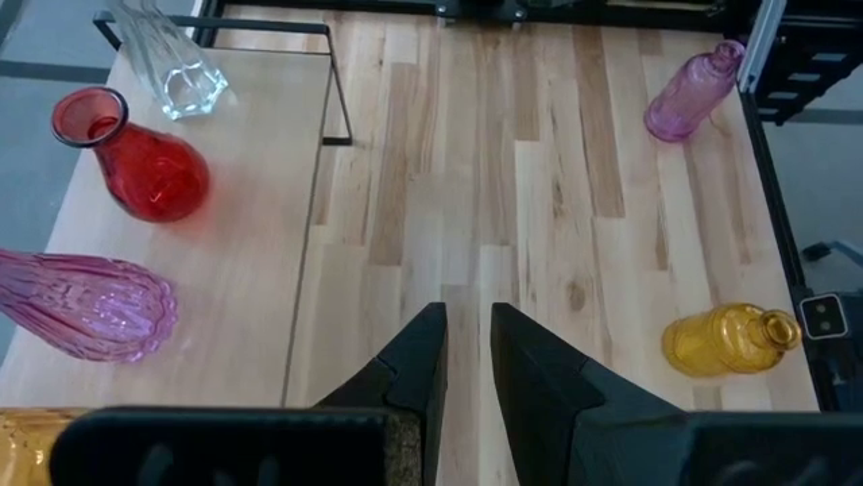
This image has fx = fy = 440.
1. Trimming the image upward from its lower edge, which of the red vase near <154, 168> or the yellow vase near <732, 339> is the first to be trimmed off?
the yellow vase
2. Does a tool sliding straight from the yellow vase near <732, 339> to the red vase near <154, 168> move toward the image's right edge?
no
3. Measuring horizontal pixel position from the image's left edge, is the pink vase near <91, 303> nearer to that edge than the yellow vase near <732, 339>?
yes
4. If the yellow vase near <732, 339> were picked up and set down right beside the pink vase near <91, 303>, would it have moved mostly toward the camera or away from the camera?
toward the camera
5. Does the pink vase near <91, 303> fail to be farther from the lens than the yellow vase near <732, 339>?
yes
